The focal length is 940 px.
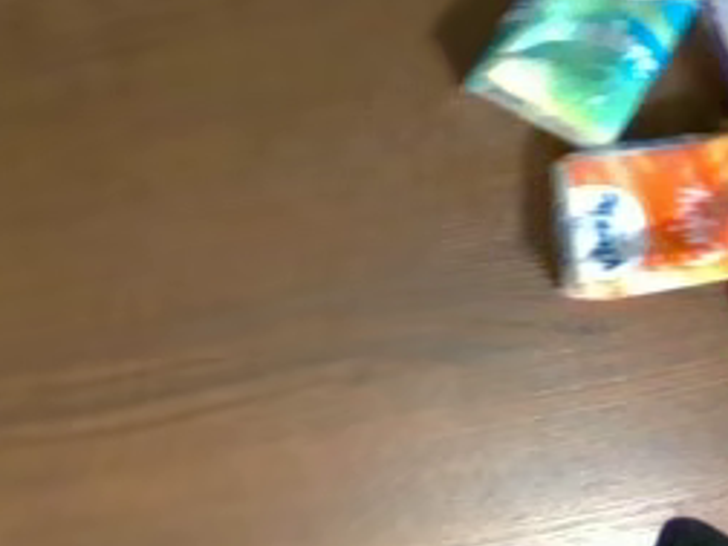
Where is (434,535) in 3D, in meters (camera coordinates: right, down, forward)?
(0.025, 0.103, 0.390)

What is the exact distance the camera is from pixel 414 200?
376 millimetres

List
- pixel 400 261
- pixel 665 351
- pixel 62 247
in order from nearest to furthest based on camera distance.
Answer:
pixel 62 247 → pixel 400 261 → pixel 665 351

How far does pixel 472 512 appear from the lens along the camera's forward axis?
0.392 meters

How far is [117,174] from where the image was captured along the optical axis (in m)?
0.349

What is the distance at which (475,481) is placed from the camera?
391mm

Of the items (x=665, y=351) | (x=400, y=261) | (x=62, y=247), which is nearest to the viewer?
(x=62, y=247)

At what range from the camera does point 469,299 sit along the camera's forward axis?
15.13 inches

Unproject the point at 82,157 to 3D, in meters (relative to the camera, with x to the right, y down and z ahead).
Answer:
(-0.108, -0.044, 0.346)

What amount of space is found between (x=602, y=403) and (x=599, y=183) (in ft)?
0.298

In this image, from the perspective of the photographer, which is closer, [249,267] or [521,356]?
[249,267]

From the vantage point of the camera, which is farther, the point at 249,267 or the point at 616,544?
the point at 616,544

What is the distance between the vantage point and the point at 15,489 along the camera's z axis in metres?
0.351

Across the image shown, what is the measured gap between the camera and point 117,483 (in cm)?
36.0

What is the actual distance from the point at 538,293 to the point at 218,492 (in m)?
0.148

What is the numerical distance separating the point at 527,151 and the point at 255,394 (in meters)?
0.141

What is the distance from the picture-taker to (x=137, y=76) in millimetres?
348

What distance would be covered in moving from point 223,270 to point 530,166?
126 mm

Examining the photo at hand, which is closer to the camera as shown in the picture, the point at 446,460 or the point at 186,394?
the point at 186,394

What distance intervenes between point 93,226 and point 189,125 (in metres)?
0.054

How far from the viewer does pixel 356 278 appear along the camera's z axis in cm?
37.4

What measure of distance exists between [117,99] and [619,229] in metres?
0.191

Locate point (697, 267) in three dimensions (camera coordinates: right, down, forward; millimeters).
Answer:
(114, -3, 365)
